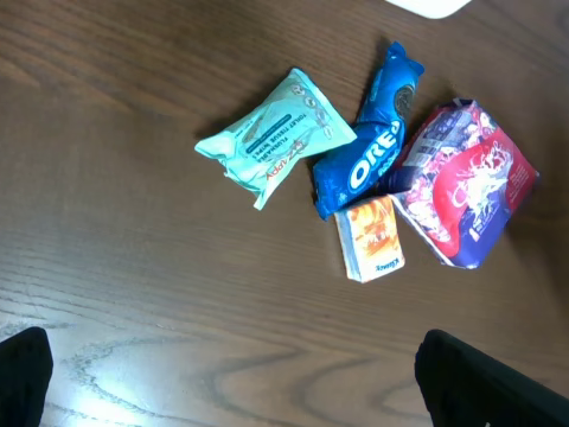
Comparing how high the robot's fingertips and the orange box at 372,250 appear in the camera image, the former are lower.
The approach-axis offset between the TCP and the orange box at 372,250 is 0.241 m.
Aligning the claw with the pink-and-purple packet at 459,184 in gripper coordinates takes 0.209 m right and 0.058 m down.
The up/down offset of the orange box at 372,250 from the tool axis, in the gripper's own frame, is 0.119 m down.
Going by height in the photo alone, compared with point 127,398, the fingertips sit higher.
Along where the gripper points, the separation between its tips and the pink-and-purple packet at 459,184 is 0.258 m.
